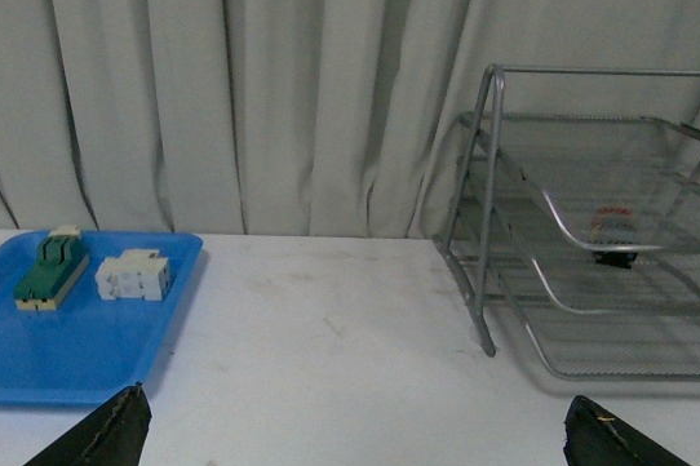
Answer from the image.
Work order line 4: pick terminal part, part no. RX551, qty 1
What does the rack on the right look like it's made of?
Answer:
It looks like grey metal tubing and wire mesh.
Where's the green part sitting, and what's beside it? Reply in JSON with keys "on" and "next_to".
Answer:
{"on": "blue tray", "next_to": "white blocky component"}
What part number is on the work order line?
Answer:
RX551
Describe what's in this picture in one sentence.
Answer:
A white table in front of a pale curtain holds a blue tray with a green part and a white part on the left and a grey metal mesh rack with a small black and red item on the right, with two dark gripper fingers at the bottom edge.
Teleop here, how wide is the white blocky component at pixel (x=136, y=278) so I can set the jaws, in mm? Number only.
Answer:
83
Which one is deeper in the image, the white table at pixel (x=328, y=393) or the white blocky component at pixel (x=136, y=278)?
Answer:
white blocky component
